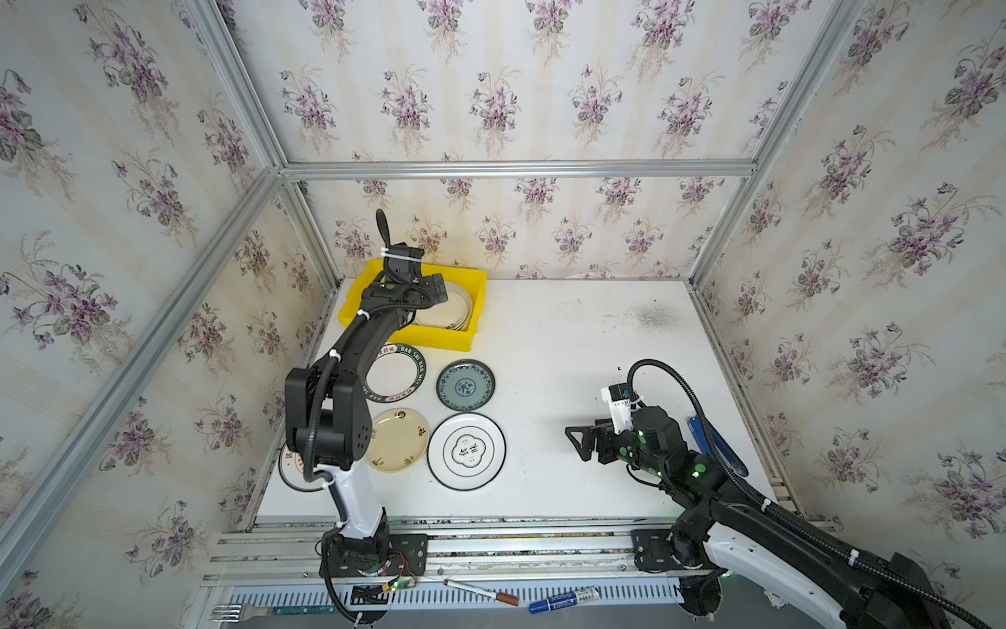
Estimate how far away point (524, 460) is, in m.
0.870
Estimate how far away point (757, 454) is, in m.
0.896
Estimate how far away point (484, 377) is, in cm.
100.3
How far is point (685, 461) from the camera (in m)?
0.638
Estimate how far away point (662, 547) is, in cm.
74.8
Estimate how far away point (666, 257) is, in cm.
124.8
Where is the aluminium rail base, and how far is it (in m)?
(521, 560), 0.740 m
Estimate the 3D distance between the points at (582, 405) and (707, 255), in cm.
65.7
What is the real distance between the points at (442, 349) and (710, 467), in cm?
69.7
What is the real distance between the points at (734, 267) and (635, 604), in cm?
90.3
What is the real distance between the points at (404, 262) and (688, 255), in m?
0.948
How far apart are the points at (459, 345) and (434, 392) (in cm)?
15.3
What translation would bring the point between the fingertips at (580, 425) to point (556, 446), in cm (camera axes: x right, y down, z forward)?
-4.6, 6.2, 5.2
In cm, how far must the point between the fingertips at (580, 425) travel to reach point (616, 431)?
10.5
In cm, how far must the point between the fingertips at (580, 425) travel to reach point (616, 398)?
12.9
